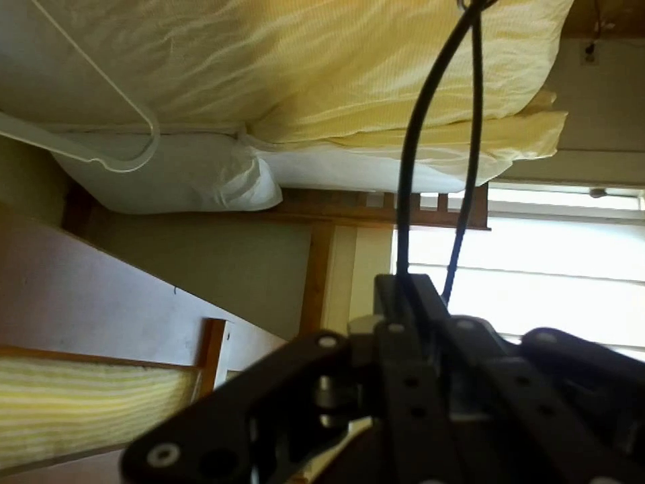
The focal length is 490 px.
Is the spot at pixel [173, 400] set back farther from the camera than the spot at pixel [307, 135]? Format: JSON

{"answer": false}

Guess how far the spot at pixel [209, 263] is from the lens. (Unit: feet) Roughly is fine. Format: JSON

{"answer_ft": 6}

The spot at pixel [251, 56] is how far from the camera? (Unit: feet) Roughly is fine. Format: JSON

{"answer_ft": 4}

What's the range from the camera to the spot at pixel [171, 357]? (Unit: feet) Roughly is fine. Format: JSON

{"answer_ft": 2}

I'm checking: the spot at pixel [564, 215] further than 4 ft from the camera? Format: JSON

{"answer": true}

